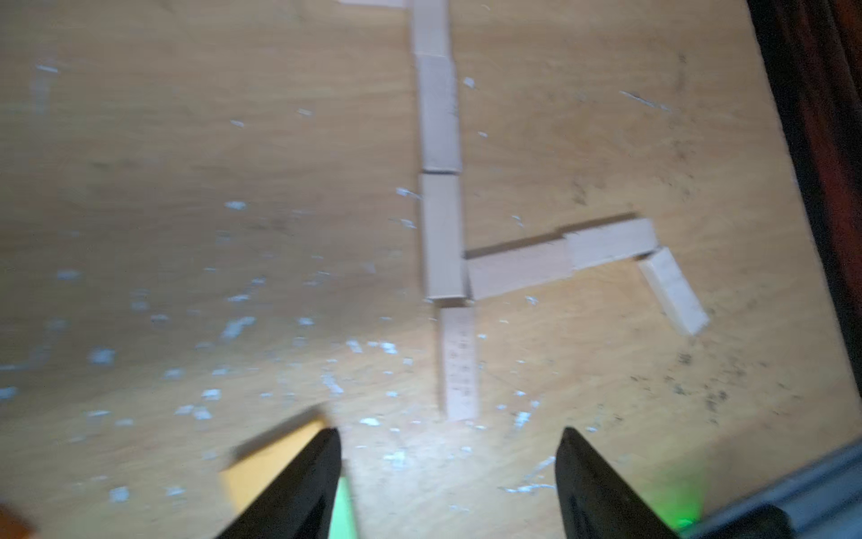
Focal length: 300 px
Input: How far to go forward till I'm level with the leg plank?
Output: 103mm
Input: Is the leg plank leftwards compared to the claw? True or false?
Output: false
